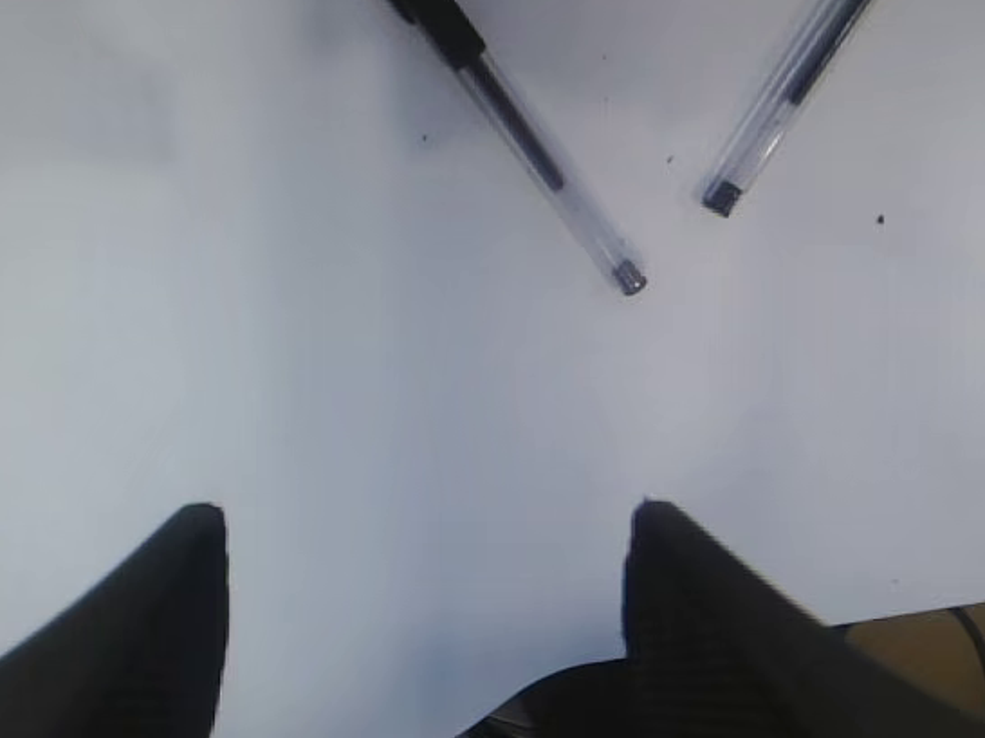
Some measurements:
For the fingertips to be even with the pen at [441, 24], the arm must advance 14.3 cm.
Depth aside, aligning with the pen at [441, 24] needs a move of 0.4 cm to the right and 6.5 cm up.
